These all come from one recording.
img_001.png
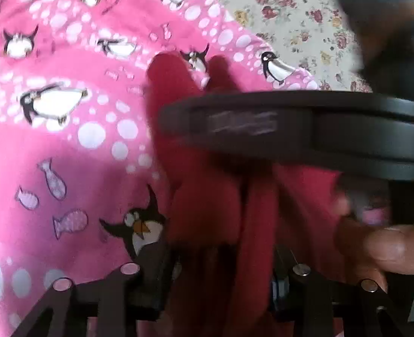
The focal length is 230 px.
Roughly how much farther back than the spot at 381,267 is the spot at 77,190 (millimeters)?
41 mm.
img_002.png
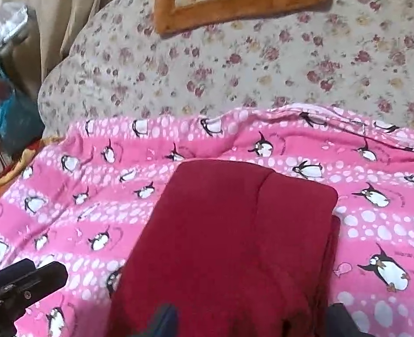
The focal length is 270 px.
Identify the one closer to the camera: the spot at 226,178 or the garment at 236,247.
The garment at 236,247.
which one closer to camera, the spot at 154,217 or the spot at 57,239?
The spot at 154,217.
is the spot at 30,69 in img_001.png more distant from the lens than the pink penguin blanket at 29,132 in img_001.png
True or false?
True.
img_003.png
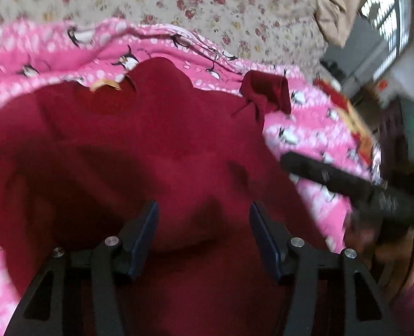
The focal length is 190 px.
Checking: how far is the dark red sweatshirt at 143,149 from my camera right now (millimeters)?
197 mm.
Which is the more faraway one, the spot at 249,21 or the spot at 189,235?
The spot at 249,21.
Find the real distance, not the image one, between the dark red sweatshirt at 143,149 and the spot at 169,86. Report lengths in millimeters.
113 mm.
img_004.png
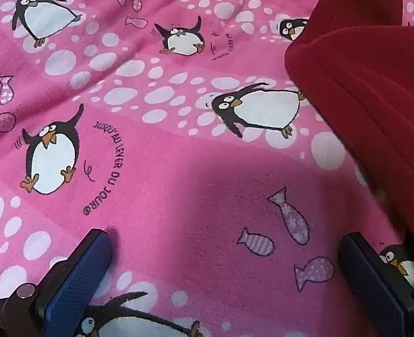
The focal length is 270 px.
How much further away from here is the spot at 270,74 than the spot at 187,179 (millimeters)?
55 mm.
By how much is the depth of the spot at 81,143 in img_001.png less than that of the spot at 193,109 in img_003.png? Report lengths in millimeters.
127 mm.
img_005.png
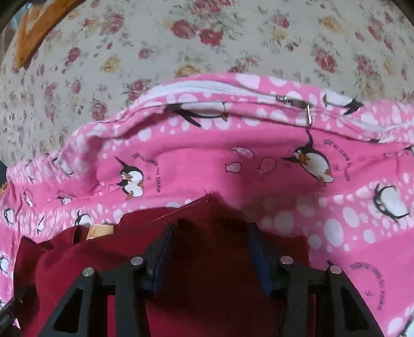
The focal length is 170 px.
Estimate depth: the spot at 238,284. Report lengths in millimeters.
90 mm.
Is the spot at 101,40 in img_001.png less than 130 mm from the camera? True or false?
False.
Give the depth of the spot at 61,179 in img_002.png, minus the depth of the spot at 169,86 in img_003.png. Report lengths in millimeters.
336 mm.
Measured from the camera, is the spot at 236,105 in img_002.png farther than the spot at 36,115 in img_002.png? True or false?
False.
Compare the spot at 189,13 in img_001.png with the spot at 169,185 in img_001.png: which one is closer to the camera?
The spot at 169,185 in img_001.png.
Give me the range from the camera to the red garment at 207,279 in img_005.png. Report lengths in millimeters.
95 mm.
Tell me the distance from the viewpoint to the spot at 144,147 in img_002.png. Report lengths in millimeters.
613 mm.
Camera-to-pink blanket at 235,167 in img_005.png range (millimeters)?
143 mm.
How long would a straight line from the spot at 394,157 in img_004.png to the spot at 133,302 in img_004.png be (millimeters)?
118 mm.
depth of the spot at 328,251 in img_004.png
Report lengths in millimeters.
97 mm.
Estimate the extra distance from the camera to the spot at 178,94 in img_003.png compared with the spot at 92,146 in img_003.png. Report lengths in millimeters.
87 mm.
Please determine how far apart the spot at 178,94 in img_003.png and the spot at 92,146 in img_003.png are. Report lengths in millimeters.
141 mm.
